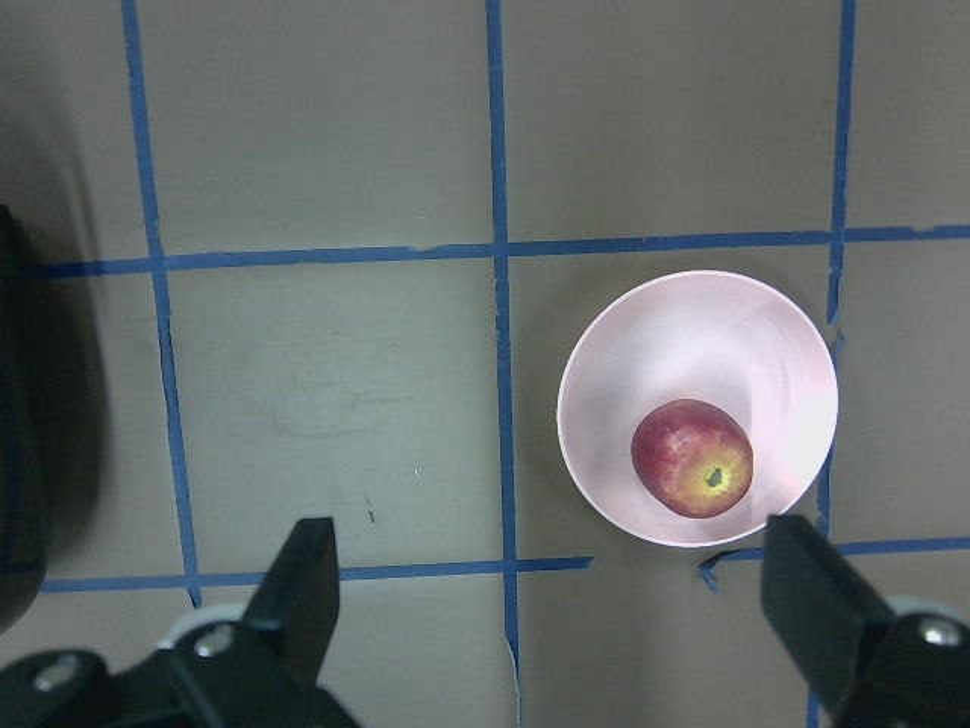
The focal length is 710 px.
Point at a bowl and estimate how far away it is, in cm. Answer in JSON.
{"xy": [716, 337], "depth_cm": 50.8}
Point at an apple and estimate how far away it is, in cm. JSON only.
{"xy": [691, 455], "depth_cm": 45.1}
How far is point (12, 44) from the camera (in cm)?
46.5
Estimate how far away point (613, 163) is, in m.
0.49
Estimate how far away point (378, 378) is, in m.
0.51
